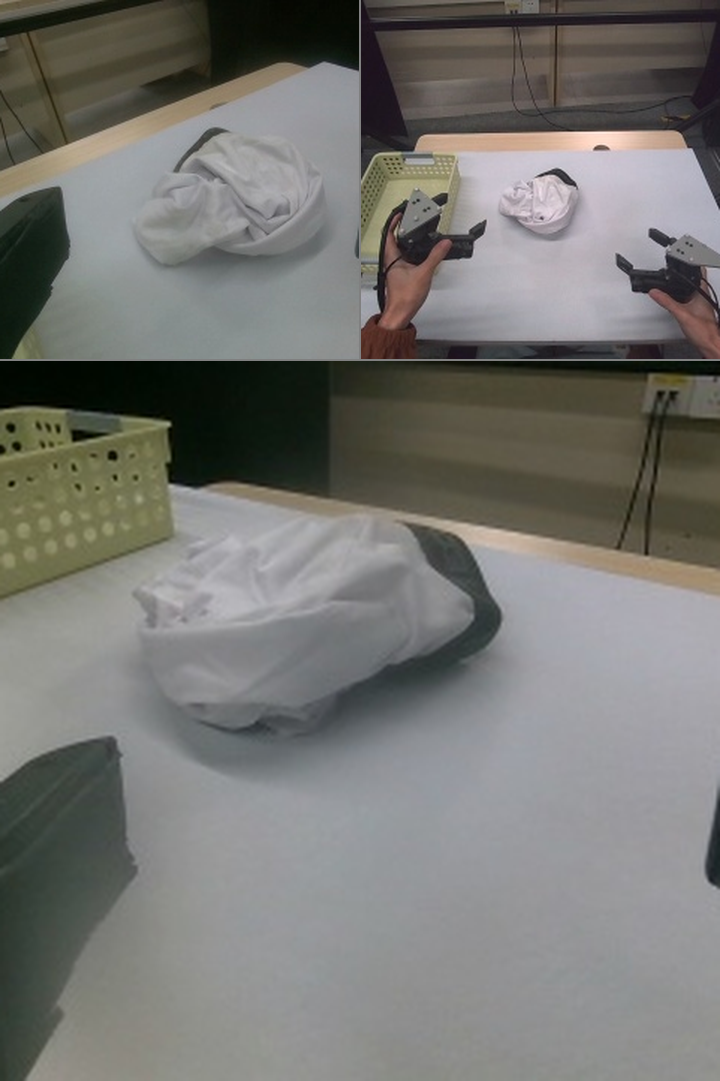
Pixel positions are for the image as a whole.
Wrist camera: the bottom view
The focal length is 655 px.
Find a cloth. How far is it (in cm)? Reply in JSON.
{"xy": [307, 617], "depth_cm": 25.0}
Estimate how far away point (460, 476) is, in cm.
154.2
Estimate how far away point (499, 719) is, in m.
0.29
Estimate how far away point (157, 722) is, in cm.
29.5
